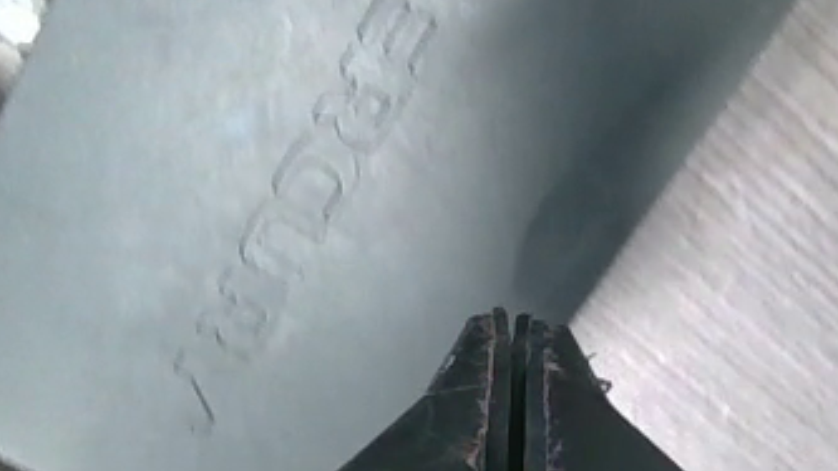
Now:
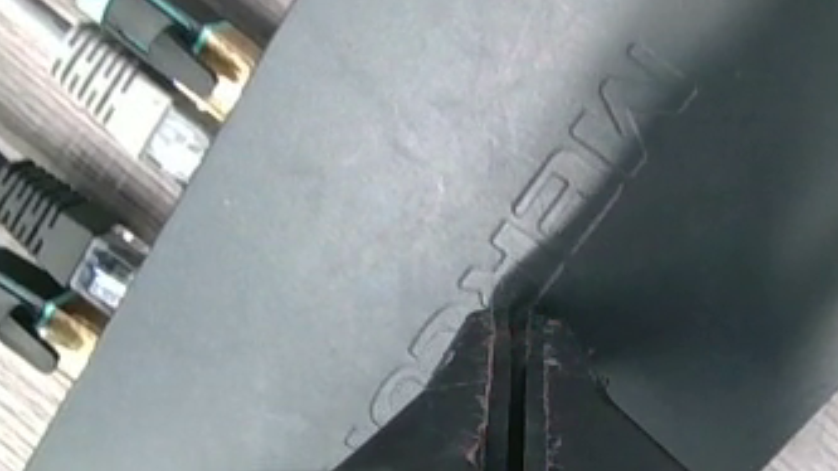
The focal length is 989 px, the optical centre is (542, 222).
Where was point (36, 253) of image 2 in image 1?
out of view
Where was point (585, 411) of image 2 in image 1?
on the gripper
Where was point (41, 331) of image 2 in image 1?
out of view
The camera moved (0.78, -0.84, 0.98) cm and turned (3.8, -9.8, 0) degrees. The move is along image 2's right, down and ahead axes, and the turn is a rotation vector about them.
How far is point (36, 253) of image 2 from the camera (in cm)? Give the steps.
In image 1: out of view, so can't triangulate
Depth by eye ≈ 17.5 cm
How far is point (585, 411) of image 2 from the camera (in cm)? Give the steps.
In image 1: it moves with the camera, so can't triangulate
Depth by eye ≈ 10.2 cm
